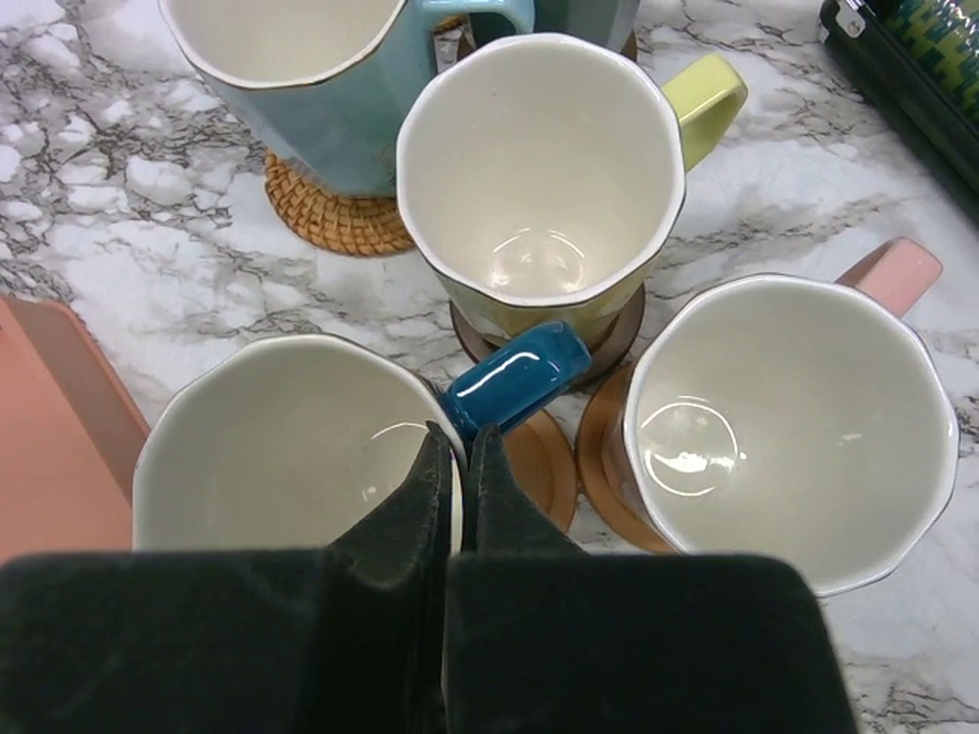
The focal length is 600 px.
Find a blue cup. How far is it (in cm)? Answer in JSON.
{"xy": [268, 444], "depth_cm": 16.5}
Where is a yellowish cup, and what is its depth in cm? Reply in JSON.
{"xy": [536, 170], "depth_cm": 20.3}
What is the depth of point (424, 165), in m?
0.178
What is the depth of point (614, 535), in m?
0.265
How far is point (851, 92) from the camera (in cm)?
29.0
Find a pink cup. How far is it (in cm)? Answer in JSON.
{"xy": [788, 430], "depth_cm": 21.2}
